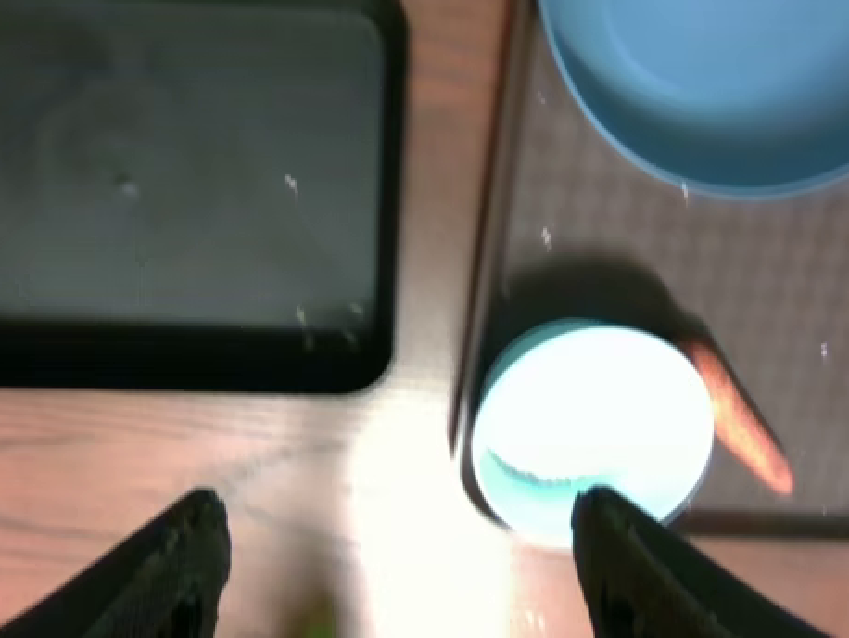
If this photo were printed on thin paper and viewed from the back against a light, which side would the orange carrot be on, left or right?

left

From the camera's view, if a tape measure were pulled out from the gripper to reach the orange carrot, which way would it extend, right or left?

right

